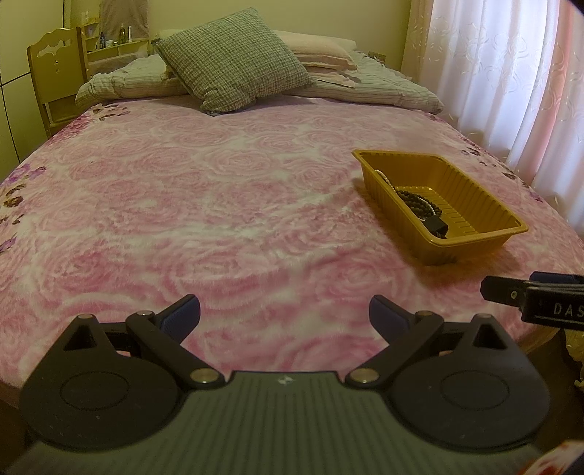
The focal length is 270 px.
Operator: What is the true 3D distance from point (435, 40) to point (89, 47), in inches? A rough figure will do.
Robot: About 104 in apart.
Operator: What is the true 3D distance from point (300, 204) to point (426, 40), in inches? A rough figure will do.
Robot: About 82 in apart.
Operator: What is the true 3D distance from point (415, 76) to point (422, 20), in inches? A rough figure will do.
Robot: About 20 in apart.
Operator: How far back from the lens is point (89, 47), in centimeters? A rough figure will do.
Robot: Roughly 134 cm.
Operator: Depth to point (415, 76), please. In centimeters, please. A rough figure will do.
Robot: 176 cm from the camera.
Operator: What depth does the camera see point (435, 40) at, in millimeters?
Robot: About 1398 mm.
